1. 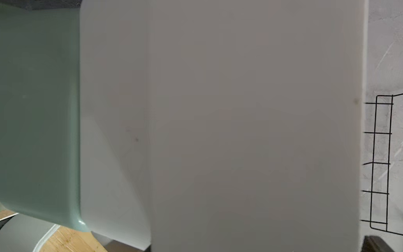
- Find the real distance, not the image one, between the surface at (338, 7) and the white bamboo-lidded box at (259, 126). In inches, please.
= 1.4
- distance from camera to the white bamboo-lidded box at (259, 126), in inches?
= 2.8
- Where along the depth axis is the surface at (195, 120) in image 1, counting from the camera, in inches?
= 3.1
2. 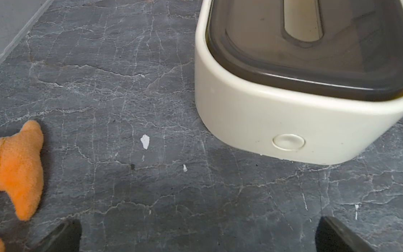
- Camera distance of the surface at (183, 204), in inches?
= 6.1
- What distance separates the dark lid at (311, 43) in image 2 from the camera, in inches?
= 4.9
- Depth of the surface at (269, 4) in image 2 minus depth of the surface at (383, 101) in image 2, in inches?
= 1.2
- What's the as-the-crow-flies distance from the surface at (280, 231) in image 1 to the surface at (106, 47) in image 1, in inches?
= 4.0
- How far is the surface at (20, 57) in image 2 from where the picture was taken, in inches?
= 8.3
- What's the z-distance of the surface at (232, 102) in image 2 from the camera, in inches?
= 4.7
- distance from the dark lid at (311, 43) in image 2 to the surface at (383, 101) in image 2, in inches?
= 1.6
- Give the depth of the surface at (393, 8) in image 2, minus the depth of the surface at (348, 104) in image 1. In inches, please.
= 3.0
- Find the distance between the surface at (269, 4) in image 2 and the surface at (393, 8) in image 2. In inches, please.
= 2.7
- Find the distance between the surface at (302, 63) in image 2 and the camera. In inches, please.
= 4.6
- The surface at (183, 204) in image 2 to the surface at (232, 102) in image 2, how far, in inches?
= 2.8
